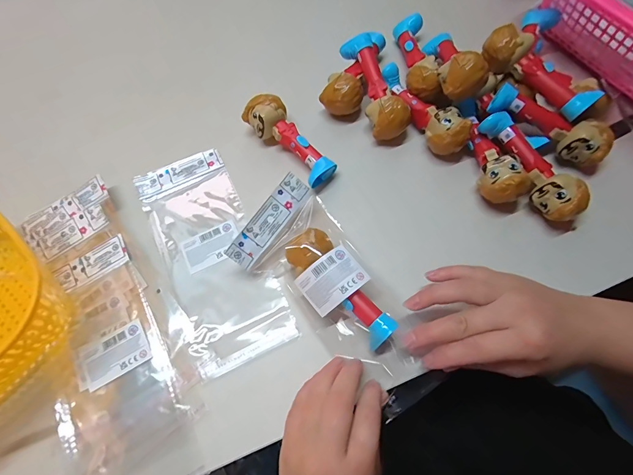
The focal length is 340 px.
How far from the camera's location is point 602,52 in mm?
381

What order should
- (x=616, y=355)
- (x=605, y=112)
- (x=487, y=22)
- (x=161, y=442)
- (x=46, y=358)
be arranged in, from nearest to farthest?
(x=616, y=355)
(x=161, y=442)
(x=46, y=358)
(x=605, y=112)
(x=487, y=22)

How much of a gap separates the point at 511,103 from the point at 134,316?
0.43 meters

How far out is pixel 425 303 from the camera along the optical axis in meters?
0.28

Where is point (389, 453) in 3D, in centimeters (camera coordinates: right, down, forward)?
(8.4, 25.2, 39.9)

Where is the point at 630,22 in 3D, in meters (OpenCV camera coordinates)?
(0.297, -0.203, 0.324)

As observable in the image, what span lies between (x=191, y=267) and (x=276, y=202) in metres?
0.11

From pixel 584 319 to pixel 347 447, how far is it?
0.666 ft

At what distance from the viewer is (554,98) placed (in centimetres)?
35.2

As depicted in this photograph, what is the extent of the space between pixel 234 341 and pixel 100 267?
6.25 inches

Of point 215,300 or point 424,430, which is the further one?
point 424,430

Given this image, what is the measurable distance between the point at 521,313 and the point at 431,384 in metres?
0.10

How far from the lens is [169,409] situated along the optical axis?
296 mm

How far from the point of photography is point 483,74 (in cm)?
33.7

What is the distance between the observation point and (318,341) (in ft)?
1.03

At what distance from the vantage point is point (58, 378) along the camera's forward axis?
12.24 inches

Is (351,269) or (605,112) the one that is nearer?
(351,269)

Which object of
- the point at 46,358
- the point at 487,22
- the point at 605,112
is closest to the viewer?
the point at 46,358

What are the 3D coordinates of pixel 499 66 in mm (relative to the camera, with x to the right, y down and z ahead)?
(194, -181, 363)

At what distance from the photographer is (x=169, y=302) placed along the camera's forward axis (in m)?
0.33

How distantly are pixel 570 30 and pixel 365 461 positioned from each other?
496 mm

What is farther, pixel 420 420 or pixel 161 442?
pixel 420 420

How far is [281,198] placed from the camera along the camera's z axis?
328mm
